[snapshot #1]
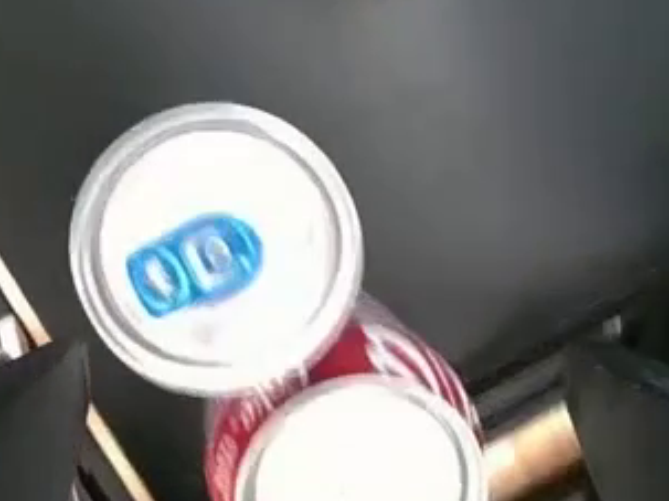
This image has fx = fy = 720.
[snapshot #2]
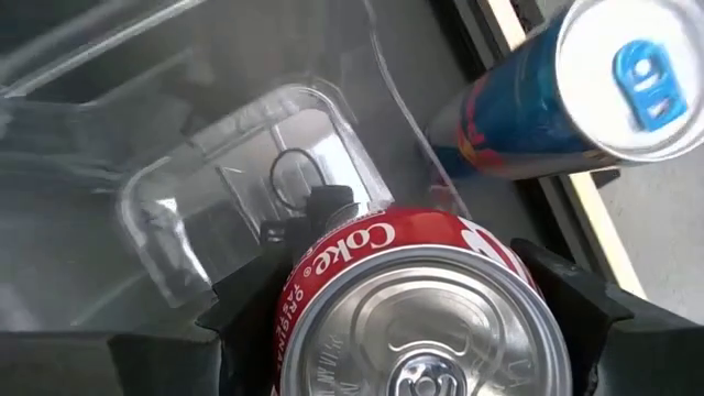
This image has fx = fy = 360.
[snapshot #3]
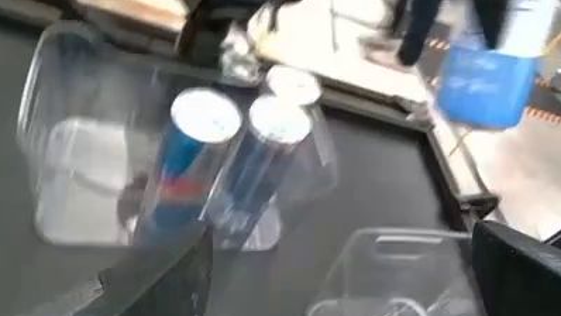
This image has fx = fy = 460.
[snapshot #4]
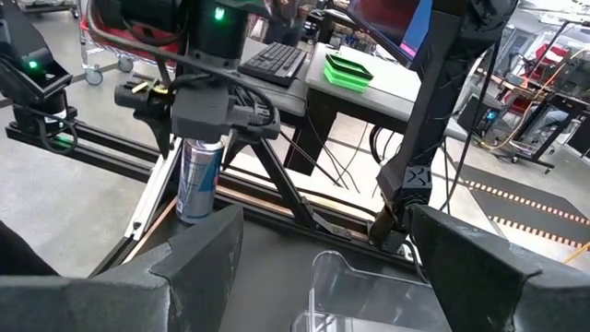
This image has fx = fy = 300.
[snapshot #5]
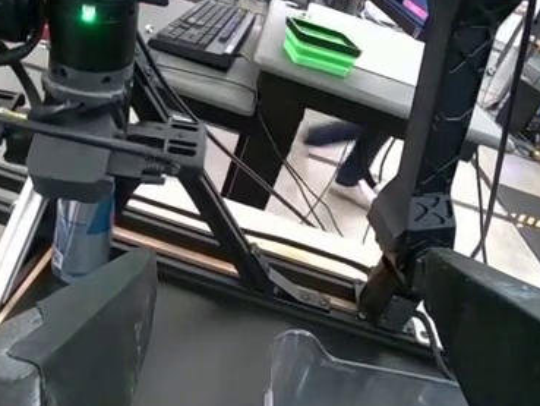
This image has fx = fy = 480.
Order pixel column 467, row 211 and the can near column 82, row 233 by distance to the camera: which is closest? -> The can near column 82, row 233.
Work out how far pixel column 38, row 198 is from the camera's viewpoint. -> Approx. 41.7 centimeters.
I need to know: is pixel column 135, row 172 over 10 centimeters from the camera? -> Yes.
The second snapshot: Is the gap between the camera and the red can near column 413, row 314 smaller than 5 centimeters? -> No.
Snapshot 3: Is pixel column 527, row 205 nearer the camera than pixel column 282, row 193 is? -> No.
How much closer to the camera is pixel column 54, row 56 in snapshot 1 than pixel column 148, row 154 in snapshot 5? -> 10.0 centimeters.
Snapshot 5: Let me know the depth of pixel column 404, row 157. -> Approx. 44.5 centimeters.
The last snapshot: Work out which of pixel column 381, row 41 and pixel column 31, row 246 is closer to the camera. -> Pixel column 31, row 246.
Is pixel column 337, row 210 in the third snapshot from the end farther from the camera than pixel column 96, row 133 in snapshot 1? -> Yes.
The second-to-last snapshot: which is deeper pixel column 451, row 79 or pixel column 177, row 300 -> Pixel column 451, row 79.
